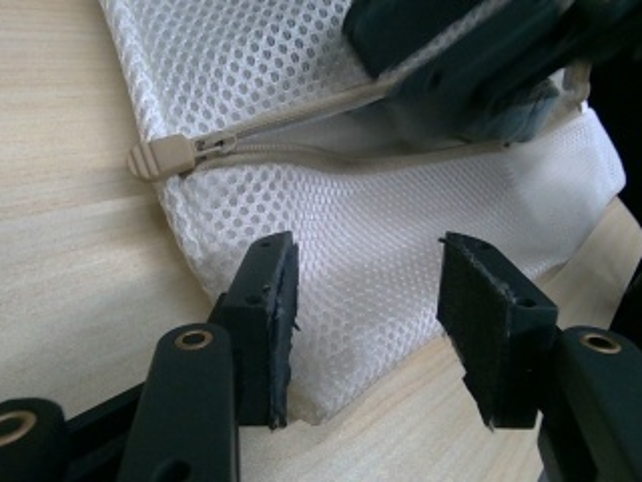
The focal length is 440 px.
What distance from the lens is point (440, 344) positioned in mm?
162

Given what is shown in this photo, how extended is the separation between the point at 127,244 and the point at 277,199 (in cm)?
4.2

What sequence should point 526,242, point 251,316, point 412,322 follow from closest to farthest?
point 251,316 → point 412,322 → point 526,242

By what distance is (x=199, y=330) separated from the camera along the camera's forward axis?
6.6cm

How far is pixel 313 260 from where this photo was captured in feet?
0.430

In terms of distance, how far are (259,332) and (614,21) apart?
10.0cm

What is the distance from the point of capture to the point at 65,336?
0.100 metres

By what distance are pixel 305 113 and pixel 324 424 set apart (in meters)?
0.084

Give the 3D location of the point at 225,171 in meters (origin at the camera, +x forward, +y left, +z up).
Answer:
(0.113, 0.025, 0.018)

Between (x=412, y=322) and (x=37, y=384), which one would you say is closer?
(x=37, y=384)

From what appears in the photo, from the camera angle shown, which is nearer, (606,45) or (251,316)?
(251,316)

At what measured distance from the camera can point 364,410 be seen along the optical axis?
0.131 m

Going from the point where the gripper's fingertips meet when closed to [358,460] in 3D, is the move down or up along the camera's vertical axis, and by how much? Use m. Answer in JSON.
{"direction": "down", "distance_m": 0.054}

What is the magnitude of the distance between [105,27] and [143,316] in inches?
4.10

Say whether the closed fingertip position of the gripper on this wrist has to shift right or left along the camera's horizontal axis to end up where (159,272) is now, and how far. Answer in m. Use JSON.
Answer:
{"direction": "left", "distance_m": 0.056}

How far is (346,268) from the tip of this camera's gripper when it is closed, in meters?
0.026

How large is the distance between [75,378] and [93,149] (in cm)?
6.5

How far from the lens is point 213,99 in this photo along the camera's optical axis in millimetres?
114

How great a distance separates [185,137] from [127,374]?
57mm

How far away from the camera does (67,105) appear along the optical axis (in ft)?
0.420

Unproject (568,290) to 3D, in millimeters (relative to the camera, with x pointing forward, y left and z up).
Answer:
(237, -137, -27)

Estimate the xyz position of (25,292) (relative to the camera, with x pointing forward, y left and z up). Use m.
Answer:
(0.100, 0.067, -0.012)

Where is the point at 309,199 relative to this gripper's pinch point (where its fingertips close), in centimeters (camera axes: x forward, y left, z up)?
(2.5, 1.6, 2.0)

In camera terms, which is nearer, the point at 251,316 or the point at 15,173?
the point at 251,316

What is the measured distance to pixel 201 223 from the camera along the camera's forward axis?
0.340 ft

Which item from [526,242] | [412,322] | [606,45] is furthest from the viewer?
[526,242]

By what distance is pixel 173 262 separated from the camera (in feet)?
0.386
